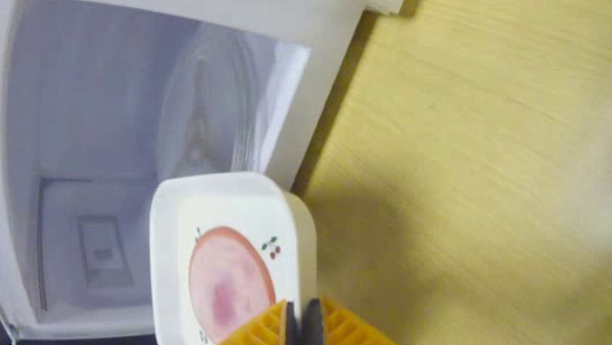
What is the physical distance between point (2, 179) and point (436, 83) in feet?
0.839

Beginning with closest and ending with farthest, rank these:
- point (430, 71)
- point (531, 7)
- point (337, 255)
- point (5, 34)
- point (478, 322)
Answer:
point (5, 34)
point (531, 7)
point (478, 322)
point (430, 71)
point (337, 255)

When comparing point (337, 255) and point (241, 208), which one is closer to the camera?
point (241, 208)

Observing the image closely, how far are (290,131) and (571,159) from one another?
177 mm

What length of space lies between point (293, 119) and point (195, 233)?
10.8cm

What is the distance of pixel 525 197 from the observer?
0.159m

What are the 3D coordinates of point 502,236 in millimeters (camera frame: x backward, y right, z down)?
(-169, 102, 39)

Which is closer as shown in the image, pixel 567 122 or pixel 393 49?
pixel 567 122

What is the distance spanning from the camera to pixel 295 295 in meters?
0.138

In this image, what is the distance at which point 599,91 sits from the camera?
124 millimetres

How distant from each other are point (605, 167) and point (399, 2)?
15.1cm

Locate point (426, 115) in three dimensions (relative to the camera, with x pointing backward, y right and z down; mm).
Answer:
(-206, 72, -38)

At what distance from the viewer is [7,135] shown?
0.142 meters

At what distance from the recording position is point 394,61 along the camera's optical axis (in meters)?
0.222

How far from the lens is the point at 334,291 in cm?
27.1

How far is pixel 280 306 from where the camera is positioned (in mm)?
136

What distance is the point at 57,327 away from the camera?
231mm

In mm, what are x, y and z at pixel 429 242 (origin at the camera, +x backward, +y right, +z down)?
(-207, 74, 48)

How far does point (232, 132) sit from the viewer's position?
0.978 feet

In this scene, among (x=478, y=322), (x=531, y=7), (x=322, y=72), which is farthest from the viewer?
(x=322, y=72)

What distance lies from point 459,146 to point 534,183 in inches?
1.98

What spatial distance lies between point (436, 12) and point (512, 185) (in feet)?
0.407

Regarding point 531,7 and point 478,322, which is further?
point 478,322
